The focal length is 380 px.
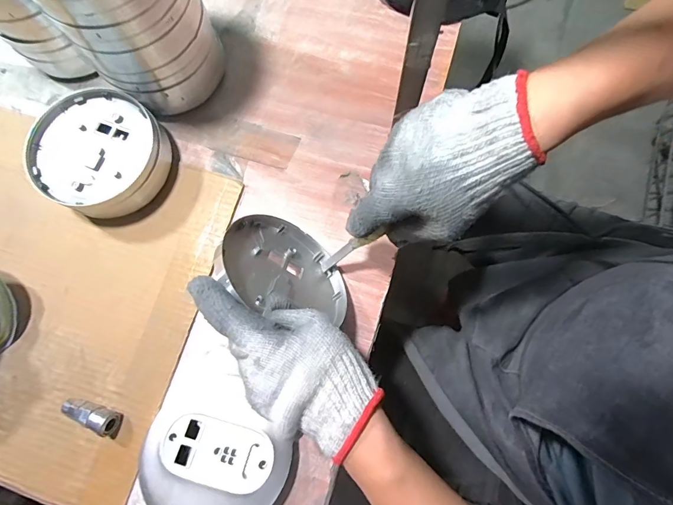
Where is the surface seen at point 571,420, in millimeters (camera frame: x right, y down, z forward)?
(169, 121, 273)

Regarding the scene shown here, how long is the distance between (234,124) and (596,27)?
1.32 metres

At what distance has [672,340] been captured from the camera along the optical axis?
261 mm

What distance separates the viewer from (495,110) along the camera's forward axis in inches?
9.40

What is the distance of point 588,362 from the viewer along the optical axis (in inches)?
11.57

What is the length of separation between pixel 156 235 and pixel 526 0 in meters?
1.34

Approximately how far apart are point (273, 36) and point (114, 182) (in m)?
0.27

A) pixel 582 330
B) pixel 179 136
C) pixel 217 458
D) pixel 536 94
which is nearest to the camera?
pixel 536 94

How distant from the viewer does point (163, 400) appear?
38.7cm

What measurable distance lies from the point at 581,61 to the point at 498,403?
13.32 inches

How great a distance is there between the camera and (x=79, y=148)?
419 mm

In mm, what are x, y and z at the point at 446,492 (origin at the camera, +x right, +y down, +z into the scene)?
(80, 175, 277)

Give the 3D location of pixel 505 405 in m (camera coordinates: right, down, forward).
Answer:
(0.183, 0.166, 0.411)

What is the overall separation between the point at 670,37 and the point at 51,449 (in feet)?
1.96

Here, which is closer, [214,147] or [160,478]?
[160,478]

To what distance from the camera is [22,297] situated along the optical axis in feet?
1.37

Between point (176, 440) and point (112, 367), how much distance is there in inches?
4.48

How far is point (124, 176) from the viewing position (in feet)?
1.35

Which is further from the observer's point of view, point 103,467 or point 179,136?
point 179,136

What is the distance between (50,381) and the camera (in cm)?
40.0

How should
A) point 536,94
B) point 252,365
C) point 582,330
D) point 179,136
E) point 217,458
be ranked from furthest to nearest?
point 179,136, point 217,458, point 582,330, point 252,365, point 536,94

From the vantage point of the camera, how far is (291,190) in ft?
1.45

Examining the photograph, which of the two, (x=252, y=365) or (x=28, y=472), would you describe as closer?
(x=252, y=365)
